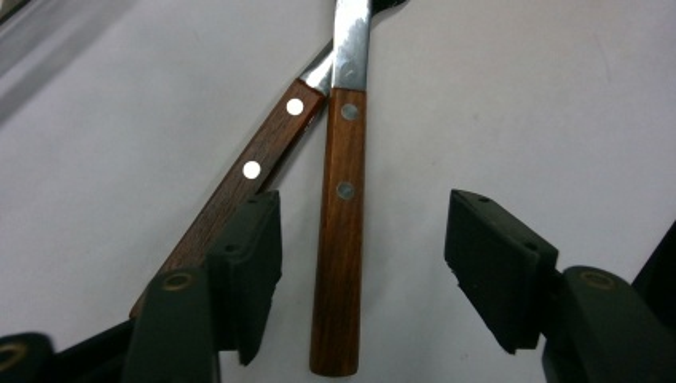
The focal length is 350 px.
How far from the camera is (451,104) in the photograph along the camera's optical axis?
0.137 metres

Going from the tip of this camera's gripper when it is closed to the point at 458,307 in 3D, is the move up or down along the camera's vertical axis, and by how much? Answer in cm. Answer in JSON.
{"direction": "down", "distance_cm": 3.5}

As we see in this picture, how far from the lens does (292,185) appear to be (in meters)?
0.127

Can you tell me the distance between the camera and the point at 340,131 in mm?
121

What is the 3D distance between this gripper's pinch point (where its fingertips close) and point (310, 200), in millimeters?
24

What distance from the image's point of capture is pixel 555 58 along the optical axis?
0.471ft

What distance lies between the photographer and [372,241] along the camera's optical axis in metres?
0.127

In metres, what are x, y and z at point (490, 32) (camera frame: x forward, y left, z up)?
(0.142, -0.063, 0.066)

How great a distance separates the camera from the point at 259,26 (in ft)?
0.439

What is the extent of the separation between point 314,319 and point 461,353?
56 millimetres

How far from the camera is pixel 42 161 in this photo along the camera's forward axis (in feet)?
0.395

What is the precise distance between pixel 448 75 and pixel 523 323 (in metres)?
0.101

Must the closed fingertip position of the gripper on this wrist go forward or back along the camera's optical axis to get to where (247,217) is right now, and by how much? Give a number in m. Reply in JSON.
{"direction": "back", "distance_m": 0.031}

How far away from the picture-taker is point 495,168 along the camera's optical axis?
13.5cm

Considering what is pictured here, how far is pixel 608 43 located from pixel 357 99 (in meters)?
0.115

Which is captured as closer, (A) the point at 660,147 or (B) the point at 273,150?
(B) the point at 273,150

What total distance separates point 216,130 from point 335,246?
0.201 ft

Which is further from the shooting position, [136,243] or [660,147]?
[660,147]

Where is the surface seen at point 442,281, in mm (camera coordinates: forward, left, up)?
(128, -39, -33)

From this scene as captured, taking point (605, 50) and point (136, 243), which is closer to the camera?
point (136, 243)

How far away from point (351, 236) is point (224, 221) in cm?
4.3

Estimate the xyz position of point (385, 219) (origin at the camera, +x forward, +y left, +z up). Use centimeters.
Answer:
(12.9, -1.7, -1.0)

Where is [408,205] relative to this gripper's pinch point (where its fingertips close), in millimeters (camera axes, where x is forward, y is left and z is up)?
(17, -17, 3)

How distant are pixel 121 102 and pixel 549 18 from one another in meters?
0.175

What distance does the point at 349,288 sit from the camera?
0.379 feet
